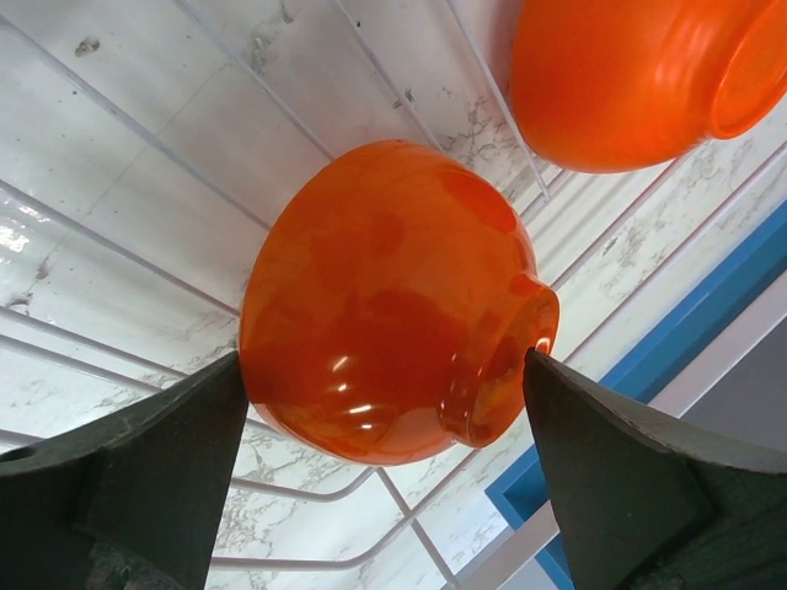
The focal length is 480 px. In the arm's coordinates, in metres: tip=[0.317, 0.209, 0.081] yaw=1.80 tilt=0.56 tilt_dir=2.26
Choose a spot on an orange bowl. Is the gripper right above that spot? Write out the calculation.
Orange bowl: at (397, 306)
Where the gripper would land: (385, 363)
Gap right in the picture ≈ -0.002 m
Gap up in the picture ≈ 0.030 m
Picture right, in the arm's axes = (cos(yaw), sin(yaw)) = (cos(1.80), sin(1.80)) = (-0.227, 0.974)
Picture up, in the arm's axes = (-sin(yaw), cos(yaw)) = (-0.974, -0.227)
Move = gap right × picture right + gap up × picture up = -0.002 × (-0.227, 0.974) + 0.030 × (-0.974, -0.227) = (-0.029, -0.009) m
Goal = tip + move = (0.317, 0.209) + (-0.029, -0.009) = (0.288, 0.200) m
Length of the move = √((-0.029)² + (-0.009)²) = 0.030 m
Lined up (within 0.02 m)? 0.030 ≥ 0.02, so no
